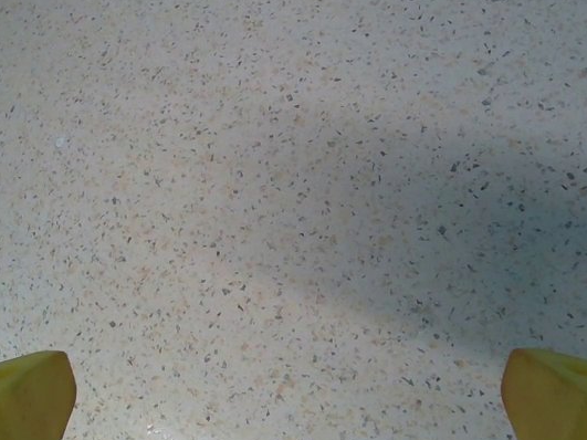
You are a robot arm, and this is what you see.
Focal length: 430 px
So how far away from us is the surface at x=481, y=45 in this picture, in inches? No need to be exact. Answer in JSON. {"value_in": 9}
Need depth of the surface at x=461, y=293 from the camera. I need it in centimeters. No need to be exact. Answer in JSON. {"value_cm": 19}
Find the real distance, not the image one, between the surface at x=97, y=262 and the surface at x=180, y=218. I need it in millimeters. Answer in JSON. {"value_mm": 59}
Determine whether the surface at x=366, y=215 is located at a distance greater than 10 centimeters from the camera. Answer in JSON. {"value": true}
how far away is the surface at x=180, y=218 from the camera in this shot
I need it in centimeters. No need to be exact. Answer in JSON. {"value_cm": 24}
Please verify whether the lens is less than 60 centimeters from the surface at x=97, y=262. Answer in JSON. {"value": true}
